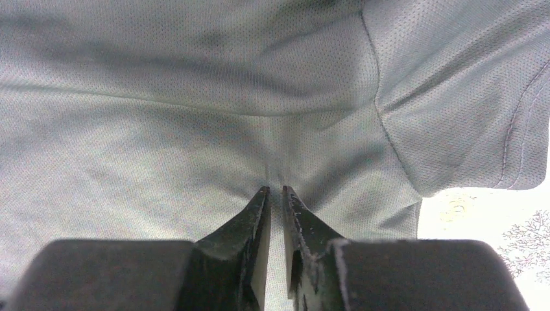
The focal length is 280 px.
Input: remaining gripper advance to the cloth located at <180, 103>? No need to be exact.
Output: ~2cm
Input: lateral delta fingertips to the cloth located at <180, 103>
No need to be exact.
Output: Left by 4cm
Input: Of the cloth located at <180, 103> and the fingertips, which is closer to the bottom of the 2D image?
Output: The fingertips
